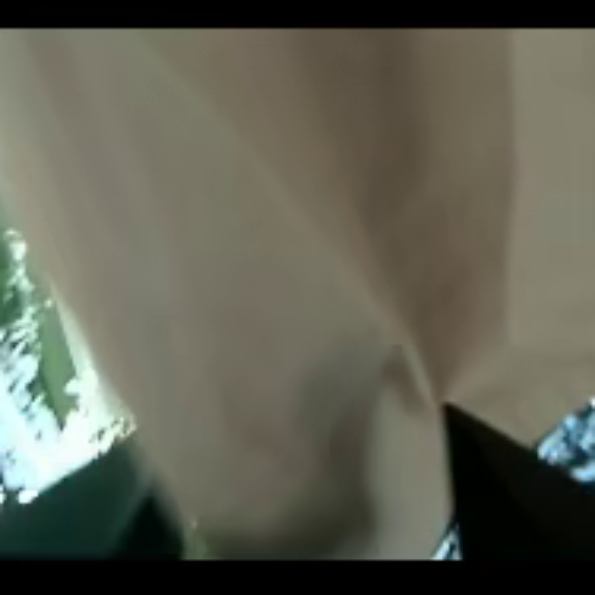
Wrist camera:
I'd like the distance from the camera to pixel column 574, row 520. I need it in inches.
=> ~4.4 inches
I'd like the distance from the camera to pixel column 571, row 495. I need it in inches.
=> ~4.7 inches
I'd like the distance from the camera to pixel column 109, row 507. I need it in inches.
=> ~4.4 inches
